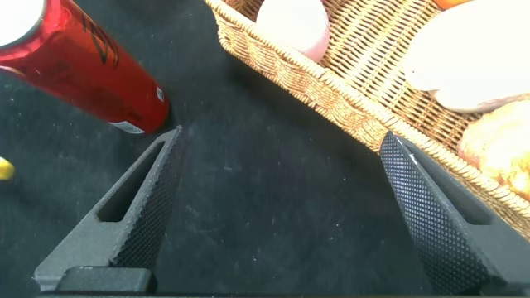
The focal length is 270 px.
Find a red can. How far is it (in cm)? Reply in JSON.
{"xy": [60, 53], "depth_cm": 14.0}
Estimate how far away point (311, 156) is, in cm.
24.4
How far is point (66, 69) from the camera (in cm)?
14.9
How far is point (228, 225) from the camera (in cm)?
23.7
